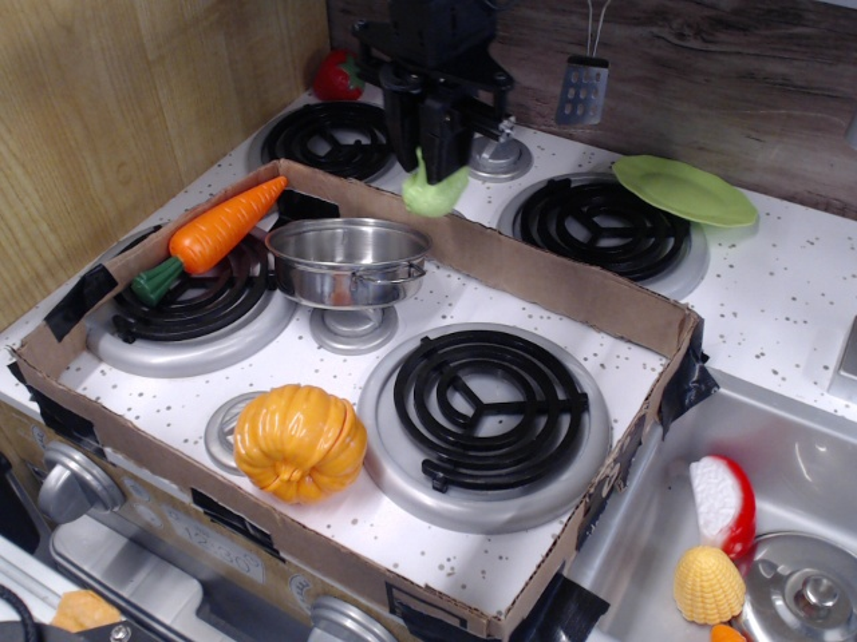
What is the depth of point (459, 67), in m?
0.378
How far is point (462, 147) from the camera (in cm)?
42.5
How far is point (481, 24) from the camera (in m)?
0.389
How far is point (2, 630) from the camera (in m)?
0.266
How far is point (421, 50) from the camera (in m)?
0.376
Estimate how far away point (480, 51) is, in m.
0.388
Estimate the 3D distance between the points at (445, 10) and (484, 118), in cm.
5.1
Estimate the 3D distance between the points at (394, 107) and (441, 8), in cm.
6.0
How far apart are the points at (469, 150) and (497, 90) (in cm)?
6.2
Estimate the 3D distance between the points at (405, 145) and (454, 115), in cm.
4.1
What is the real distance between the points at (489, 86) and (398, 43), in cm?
5.3
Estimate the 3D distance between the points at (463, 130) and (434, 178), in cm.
2.9
